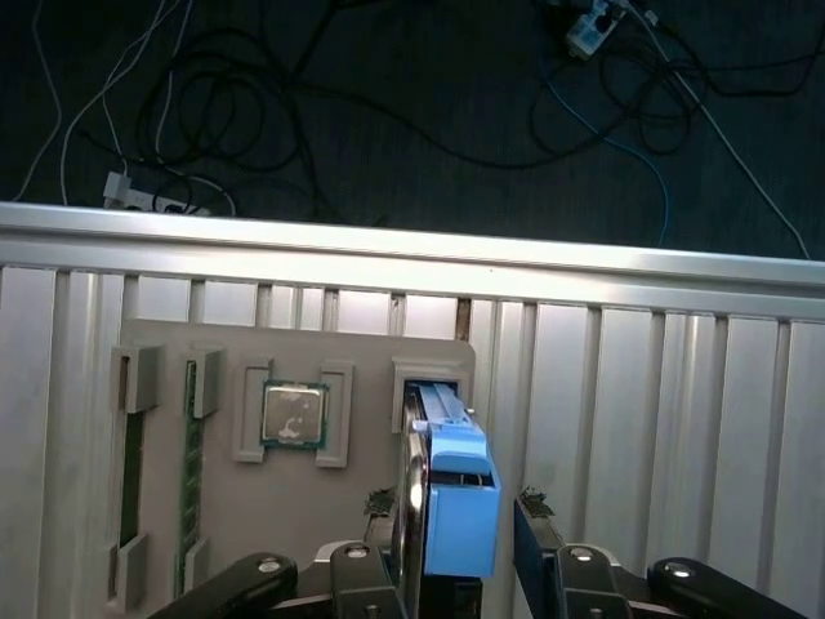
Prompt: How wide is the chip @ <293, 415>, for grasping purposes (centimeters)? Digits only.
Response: 3.5

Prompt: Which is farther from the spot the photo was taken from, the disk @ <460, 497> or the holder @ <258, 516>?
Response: holder

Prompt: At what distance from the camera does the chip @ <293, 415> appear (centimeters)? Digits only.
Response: 28.4

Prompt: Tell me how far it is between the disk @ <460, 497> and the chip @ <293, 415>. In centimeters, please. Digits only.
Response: 15.8

